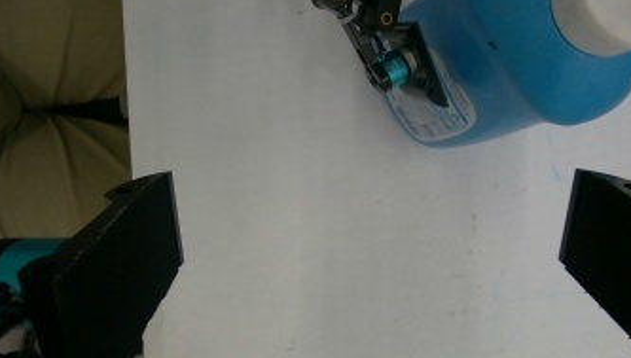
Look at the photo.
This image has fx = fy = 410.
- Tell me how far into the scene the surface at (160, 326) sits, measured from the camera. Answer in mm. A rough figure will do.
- Roughly 284 mm
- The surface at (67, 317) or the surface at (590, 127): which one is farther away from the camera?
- The surface at (590, 127)
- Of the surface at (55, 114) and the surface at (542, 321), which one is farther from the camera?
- The surface at (55, 114)
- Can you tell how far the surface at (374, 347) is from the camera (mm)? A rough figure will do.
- Roughly 294 mm
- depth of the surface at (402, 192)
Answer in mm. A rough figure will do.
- Roughly 293 mm
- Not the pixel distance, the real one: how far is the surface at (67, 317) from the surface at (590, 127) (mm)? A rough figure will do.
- Roughly 343 mm
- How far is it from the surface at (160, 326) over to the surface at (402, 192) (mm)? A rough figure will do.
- Roughly 190 mm
